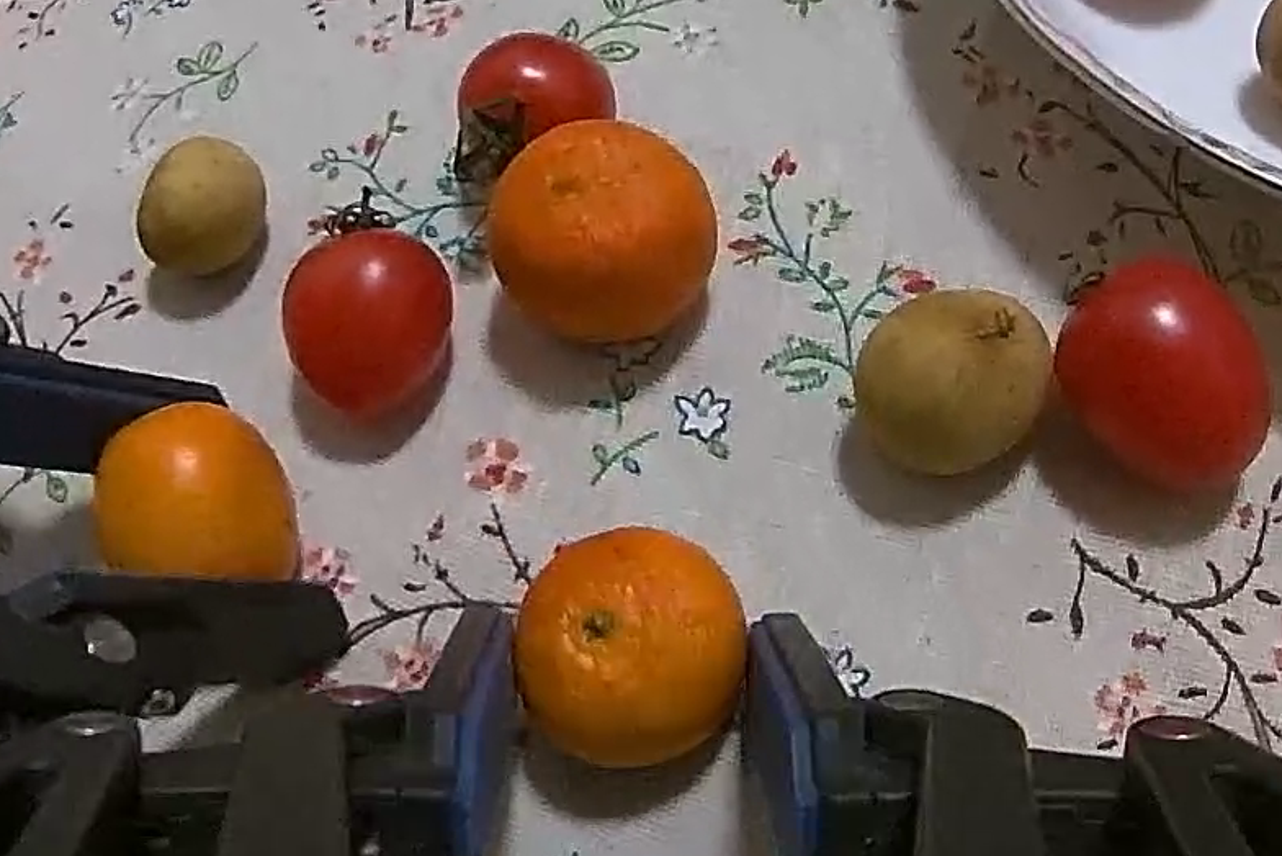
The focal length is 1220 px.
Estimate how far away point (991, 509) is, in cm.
17.3
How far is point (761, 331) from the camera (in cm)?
19.7
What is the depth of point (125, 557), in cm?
16.5
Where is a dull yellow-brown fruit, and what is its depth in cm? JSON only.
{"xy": [954, 369], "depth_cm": 16.3}
